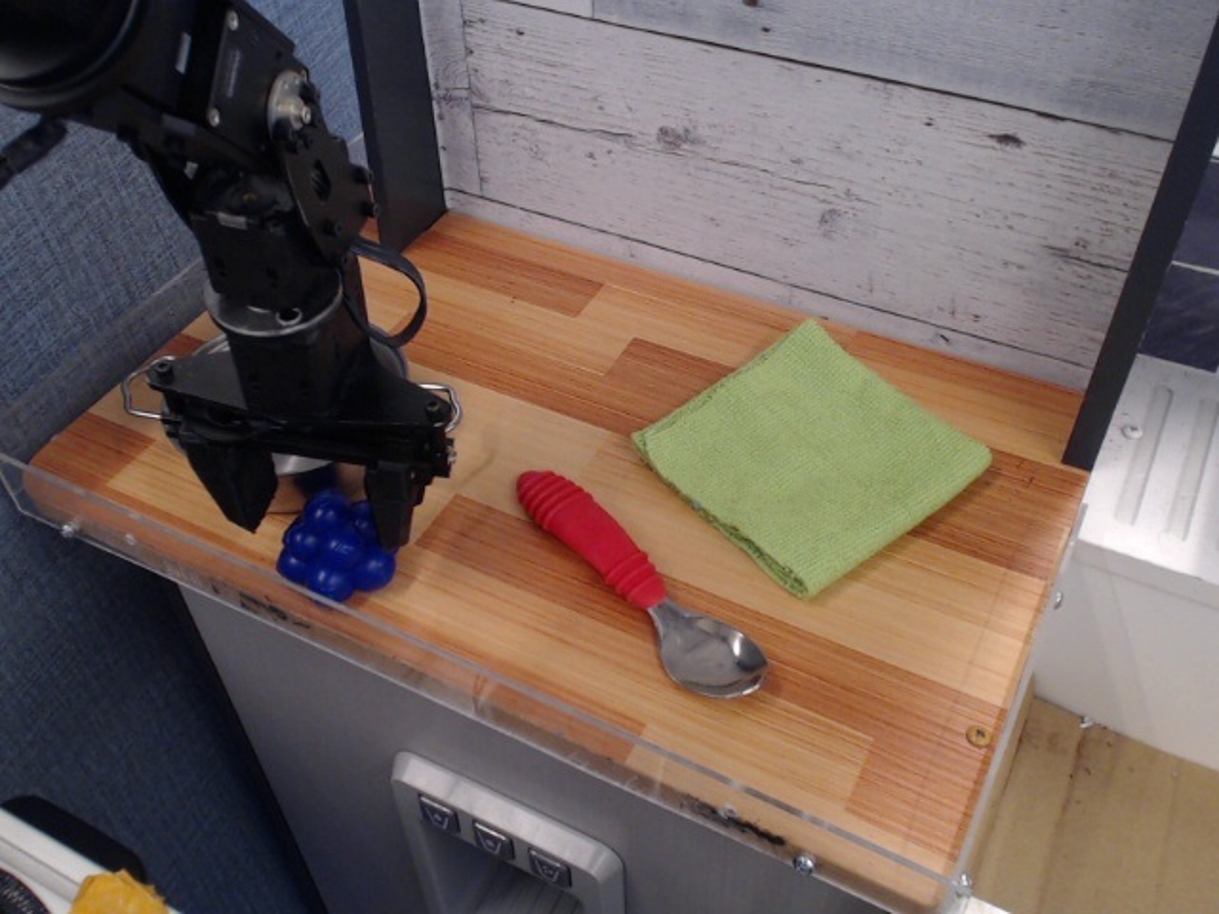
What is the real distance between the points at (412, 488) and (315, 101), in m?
0.139
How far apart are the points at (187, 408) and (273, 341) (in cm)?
7.1
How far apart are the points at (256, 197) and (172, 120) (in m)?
0.067
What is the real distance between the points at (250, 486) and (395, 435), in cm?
7.0
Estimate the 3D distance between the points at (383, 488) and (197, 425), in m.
0.066
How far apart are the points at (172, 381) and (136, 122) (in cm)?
14.1
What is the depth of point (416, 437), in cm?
38.8
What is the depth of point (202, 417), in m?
0.392
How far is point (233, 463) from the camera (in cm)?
40.1
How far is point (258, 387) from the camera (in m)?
0.366
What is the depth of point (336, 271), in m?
0.337
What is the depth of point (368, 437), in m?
0.394
